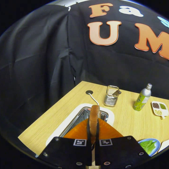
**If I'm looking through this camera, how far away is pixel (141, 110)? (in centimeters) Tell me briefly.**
Estimated at 36.0 centimeters.

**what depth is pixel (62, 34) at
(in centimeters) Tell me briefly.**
Around 65.1 centimeters.

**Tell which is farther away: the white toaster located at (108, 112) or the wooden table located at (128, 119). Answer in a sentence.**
The wooden table is farther.

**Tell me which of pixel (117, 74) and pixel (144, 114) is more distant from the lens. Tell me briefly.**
Looks like pixel (117, 74).

